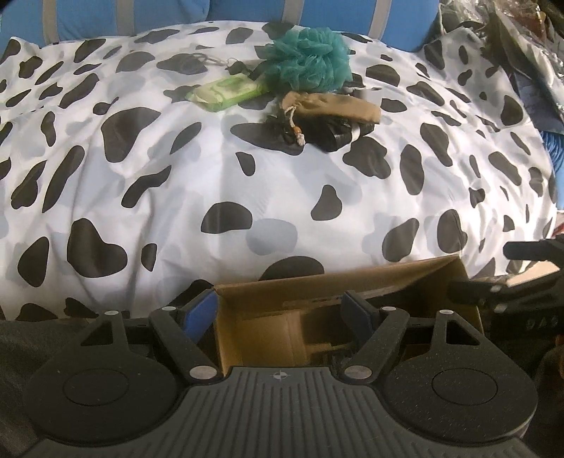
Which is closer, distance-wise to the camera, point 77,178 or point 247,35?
point 77,178

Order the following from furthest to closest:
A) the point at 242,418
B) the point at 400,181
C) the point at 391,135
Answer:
the point at 391,135
the point at 400,181
the point at 242,418

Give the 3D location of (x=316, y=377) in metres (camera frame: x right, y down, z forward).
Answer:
(0.009, 0.036, 0.059)

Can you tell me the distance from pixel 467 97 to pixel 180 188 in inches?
26.78

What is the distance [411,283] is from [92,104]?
51.2 centimetres

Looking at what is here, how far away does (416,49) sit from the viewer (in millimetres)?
527

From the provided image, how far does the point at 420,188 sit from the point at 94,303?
0.414 metres

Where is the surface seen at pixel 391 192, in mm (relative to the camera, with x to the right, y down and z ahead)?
(133, -50, 288)

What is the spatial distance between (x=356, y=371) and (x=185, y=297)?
8.74 inches

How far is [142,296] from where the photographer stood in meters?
0.223

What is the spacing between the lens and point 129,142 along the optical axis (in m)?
0.258

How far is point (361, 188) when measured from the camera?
0.922 ft

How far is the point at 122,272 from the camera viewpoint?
224 millimetres

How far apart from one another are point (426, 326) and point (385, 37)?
2.406ft

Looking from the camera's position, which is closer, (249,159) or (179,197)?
(179,197)

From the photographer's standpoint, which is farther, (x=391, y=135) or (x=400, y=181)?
(x=391, y=135)

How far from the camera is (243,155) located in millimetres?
261

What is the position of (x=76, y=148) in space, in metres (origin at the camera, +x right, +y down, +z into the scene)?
(-0.252, -0.107, 0.239)

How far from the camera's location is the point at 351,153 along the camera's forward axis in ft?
0.996

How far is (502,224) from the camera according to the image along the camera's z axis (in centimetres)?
32.1

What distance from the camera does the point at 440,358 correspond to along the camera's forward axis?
5.9 centimetres

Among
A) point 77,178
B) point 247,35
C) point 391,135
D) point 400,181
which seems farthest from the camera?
point 247,35

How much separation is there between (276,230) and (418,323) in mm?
181
